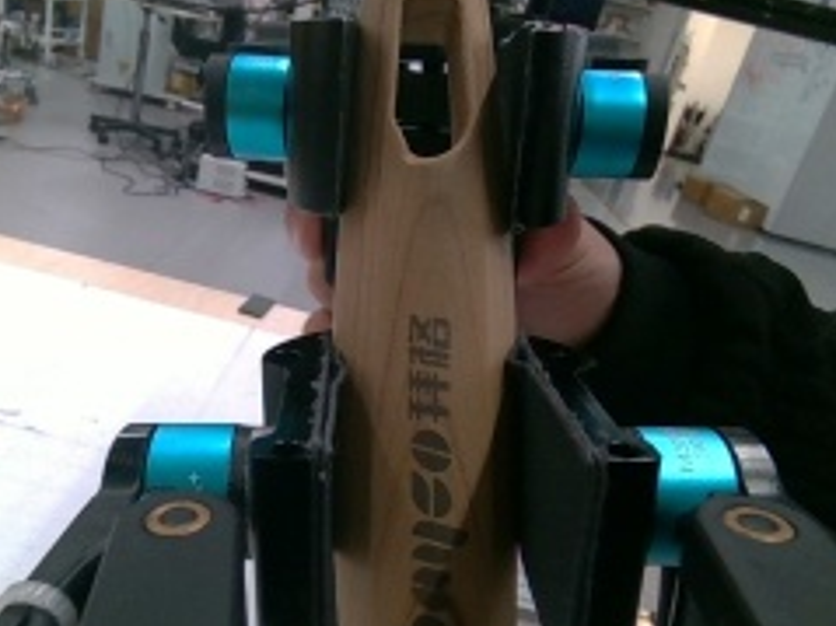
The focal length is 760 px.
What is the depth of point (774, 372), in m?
0.25
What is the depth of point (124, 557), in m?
0.06
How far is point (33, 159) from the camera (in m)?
3.14
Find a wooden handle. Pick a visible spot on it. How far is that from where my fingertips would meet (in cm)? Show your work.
Where the fingertips would meet: at (411, 413), depth ≈ 11.4 cm
Wooden handle: at (424, 309), depth ≈ 8.1 cm
Forward = object depth − fingertip depth = 8.1 − 11.4 = -3.3 cm
Right of the fingertips ≈ -0.1 cm
Down from the fingertips ≈ -1.3 cm
Distance = √(forward² + right² + down²) = √((-3.3)² + (-0.1)² + (-1.3)²) = 3.5 cm
